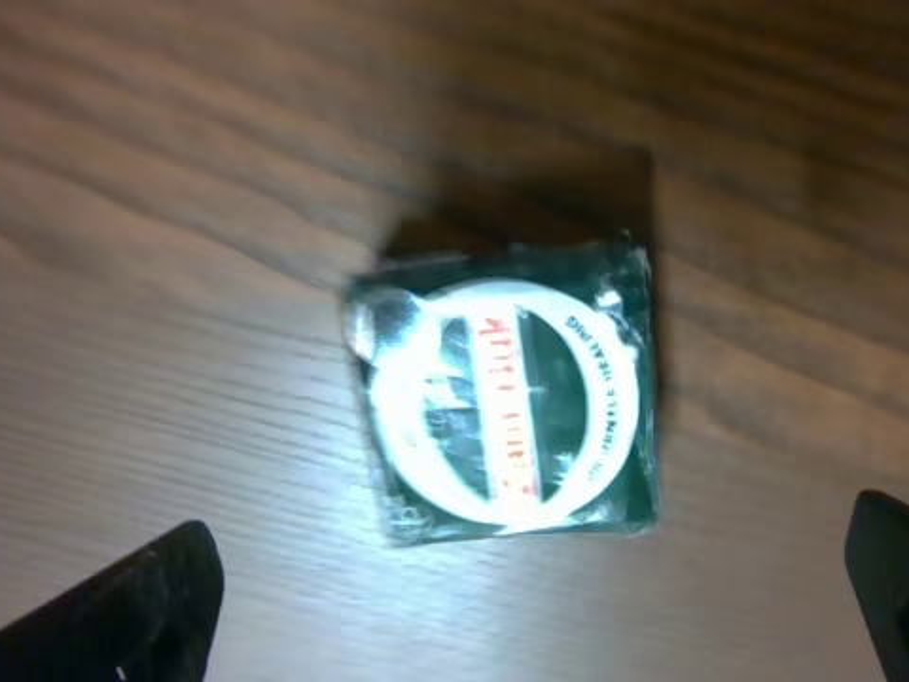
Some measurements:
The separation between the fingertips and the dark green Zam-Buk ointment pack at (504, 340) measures 46 mm.
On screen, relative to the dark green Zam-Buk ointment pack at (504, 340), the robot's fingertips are lower.
